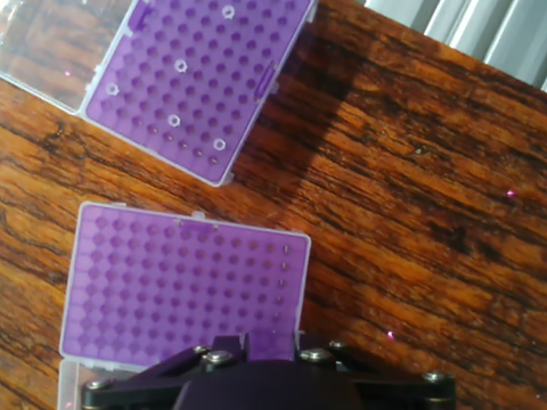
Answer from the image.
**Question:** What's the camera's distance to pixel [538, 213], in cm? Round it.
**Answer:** Measured from the camera, pixel [538, 213] is 31 cm away.

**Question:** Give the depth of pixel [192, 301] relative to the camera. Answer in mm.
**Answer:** Pixel [192, 301] is at a depth of 278 mm.

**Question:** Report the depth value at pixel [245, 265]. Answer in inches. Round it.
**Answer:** Looking through the camera, pixel [245, 265] is about 11 in away.

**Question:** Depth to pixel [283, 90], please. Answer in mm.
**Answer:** The camera is separated from pixel [283, 90] by 313 mm.

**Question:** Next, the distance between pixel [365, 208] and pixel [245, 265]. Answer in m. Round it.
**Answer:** Straight-line distance, pixel [365, 208] to pixel [245, 265]: 0.08 m.

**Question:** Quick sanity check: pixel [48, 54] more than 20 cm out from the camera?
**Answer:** Yep.

